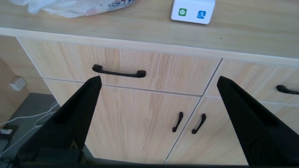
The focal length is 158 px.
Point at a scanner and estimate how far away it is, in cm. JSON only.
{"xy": [193, 10], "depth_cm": 36.3}
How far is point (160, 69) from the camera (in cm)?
36.3
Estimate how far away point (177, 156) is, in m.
0.805
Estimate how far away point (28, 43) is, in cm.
34.4
